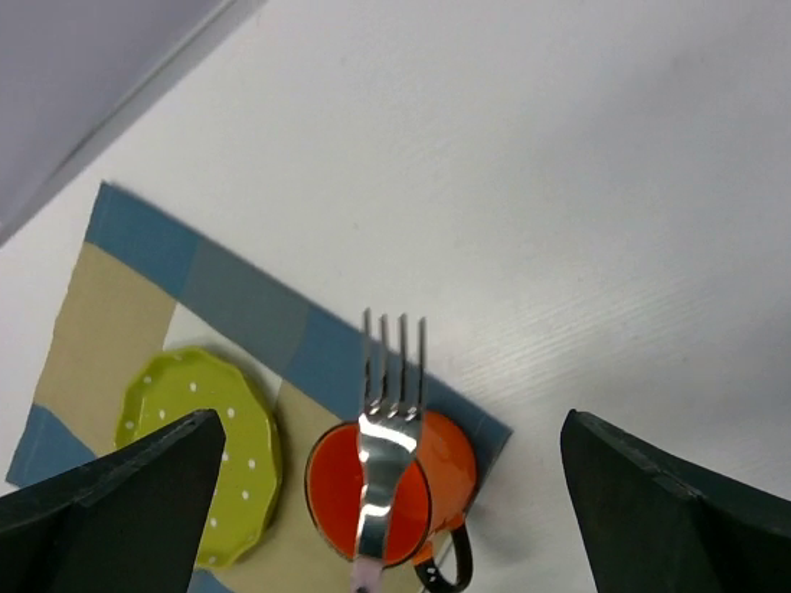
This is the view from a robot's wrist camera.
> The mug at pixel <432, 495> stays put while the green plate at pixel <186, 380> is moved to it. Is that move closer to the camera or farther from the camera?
closer
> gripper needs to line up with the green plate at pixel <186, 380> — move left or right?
left
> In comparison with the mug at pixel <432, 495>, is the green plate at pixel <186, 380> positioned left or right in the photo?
left
